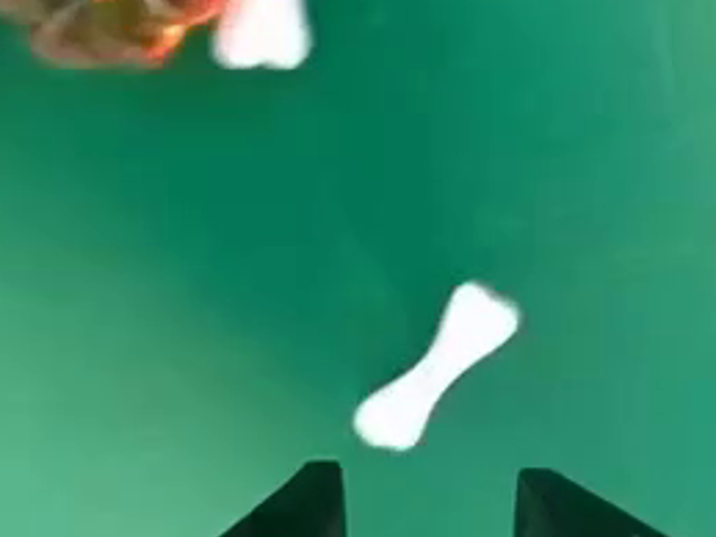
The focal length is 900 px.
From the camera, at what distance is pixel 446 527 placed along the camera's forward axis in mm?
115

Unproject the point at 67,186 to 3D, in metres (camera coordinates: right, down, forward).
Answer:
(-0.029, -0.008, 0.089)

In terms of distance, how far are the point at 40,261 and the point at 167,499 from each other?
0.114 ft

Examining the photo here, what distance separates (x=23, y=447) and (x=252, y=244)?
3.7cm

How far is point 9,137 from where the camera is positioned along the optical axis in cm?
8.7

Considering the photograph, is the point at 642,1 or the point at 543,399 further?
the point at 543,399

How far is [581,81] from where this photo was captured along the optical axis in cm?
8.9

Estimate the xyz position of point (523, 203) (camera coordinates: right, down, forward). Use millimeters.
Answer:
(17, -7, 94)

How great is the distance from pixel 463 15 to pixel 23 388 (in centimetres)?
6.2

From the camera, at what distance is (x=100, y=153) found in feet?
0.290

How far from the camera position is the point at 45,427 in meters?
0.102

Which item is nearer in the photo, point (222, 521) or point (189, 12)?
point (189, 12)

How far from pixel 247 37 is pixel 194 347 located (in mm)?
35

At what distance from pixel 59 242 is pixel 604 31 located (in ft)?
0.188

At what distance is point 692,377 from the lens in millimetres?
106

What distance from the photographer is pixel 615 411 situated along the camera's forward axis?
4.24 inches

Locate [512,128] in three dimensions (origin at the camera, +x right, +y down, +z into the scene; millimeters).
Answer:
(15, -14, 91)

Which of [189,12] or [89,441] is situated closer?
[189,12]

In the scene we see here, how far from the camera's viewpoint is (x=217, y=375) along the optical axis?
10.1 centimetres

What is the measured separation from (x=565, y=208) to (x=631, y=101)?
0.013 metres

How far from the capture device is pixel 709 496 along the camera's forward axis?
11.6 cm
